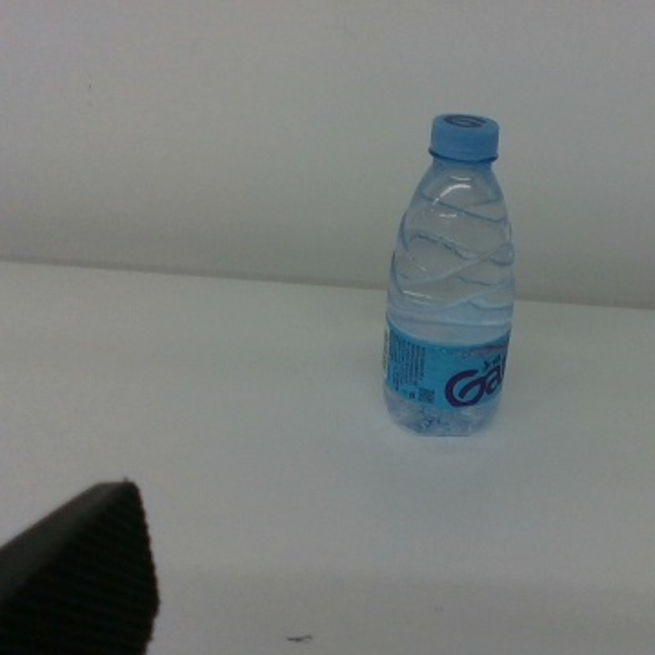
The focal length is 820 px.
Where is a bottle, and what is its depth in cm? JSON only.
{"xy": [450, 284], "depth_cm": 38.6}
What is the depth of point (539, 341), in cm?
56.7
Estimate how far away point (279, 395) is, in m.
0.472
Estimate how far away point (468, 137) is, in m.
0.365
